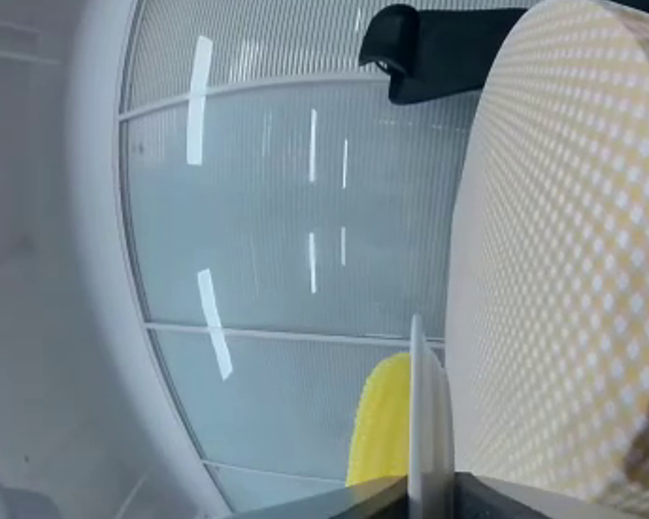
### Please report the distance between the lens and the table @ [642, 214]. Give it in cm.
10.0 centimetres

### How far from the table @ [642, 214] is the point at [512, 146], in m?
0.332 metres

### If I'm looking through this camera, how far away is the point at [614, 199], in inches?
5.1 inches

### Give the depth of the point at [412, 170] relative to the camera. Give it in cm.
108.2 centimetres

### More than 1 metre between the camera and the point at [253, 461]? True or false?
true

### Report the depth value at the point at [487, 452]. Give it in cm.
31.0 centimetres

